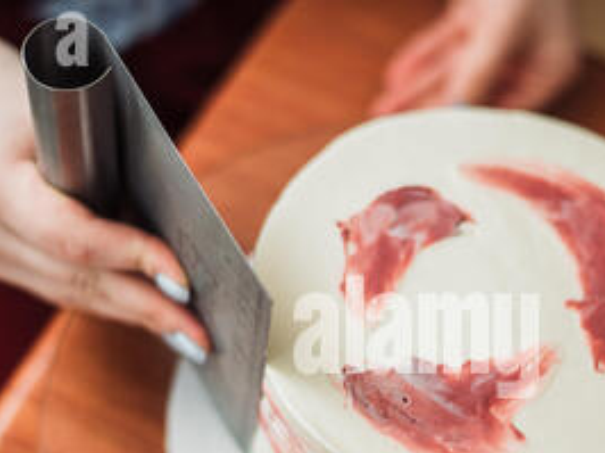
<question>what is distance between the round cake located at [481, 356] and the metal cake scraper located at [148, 196]</question>
<answer>12.8 centimeters</answer>
<question>between the point at [299, 53] and the metal cake scraper which is further from camera</question>
<answer>the point at [299, 53]</answer>
<question>Depth of the round cake from the viewer?</question>
<answer>56.7 centimeters</answer>
<question>camera to the point at [478, 153] distance pls</question>
<answer>62.0 centimeters</answer>
<question>distance from the point at [292, 351] to the point at [478, 153]?</question>
<answer>11.4 centimeters</answer>
<question>distance from camera to the point at [292, 351]?</question>
<answer>56.5 centimeters</answer>
<question>How far is the point at [417, 235] from me, looking through this camera?</question>
<answer>58.9 centimeters</answer>
